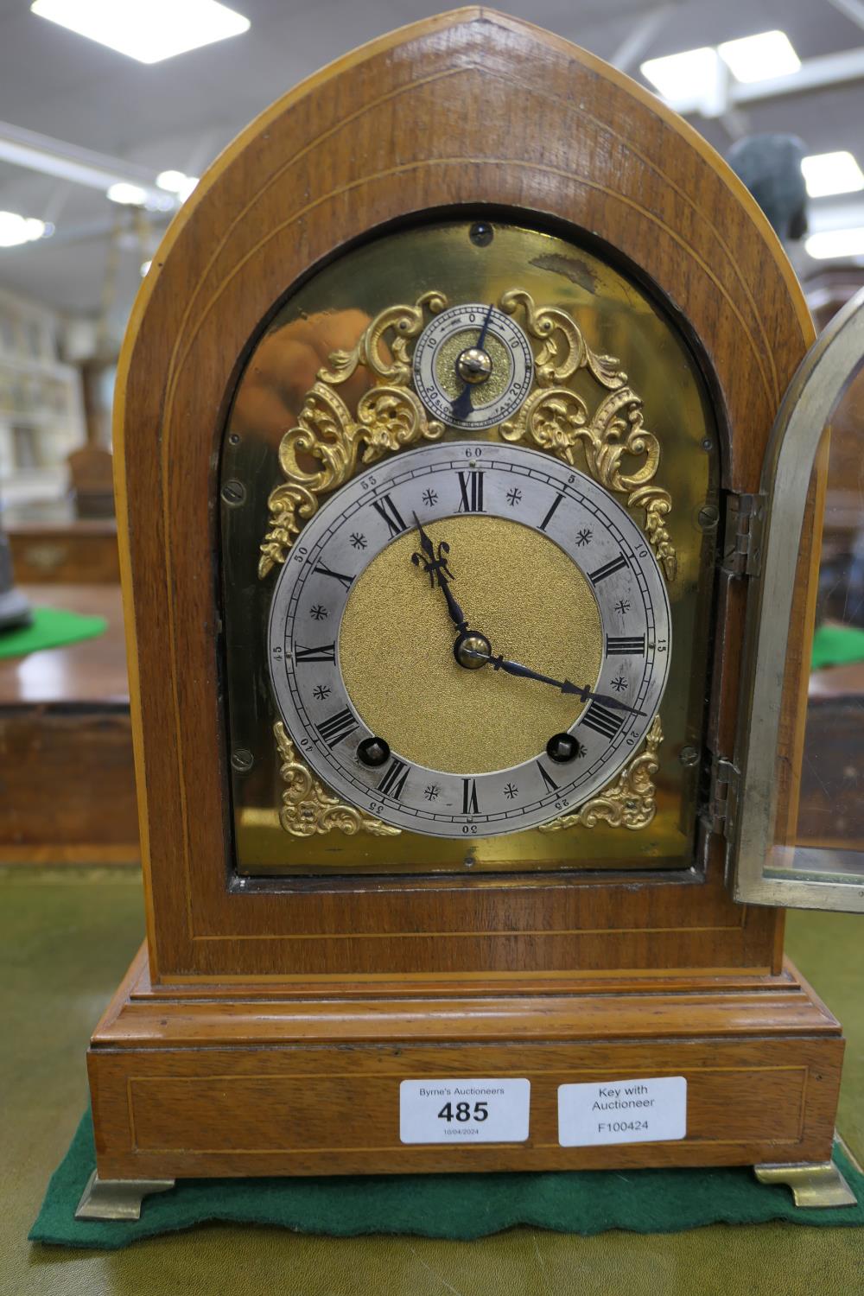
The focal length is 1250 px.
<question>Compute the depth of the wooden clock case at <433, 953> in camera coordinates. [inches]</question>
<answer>18.7</answer>
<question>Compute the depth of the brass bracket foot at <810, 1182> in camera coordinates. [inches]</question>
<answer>18.5</answer>
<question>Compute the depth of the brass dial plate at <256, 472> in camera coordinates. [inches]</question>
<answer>17.4</answer>
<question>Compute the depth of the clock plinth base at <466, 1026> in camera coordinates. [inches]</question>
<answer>18.1</answer>
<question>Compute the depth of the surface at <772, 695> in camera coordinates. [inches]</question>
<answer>17.5</answer>
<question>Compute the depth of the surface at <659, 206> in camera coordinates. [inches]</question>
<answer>16.8</answer>
